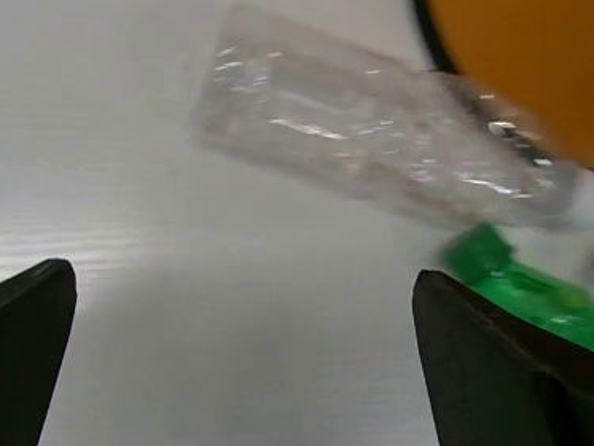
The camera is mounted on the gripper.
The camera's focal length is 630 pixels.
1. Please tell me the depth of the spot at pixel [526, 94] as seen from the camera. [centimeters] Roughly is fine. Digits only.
31
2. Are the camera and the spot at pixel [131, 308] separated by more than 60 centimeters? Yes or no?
No.
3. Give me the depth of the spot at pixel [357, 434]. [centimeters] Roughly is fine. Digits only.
31
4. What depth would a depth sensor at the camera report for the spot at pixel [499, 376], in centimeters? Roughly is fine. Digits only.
10
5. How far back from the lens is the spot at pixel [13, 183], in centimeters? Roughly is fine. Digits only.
28
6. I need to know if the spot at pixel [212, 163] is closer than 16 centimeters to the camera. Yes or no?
No.
